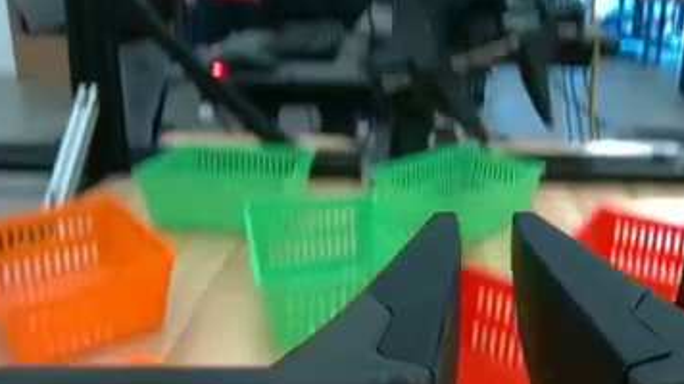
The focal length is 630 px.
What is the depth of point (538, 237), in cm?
9.3
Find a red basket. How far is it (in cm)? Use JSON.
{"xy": [640, 242], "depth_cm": 52.6}
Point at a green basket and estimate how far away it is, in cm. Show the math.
Location: (200, 181)
Edges: (143, 190), (302, 190)
Apparent size = 302 - 143 = 159 px
Actual size ≈ 14.9 cm
Depth = focal length × actual size / apparent size = 630 × 14.9 / 159 = 59.0 cm
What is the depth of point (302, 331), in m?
0.421
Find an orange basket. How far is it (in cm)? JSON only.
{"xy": [68, 267], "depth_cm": 51.2}
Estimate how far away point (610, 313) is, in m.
0.069
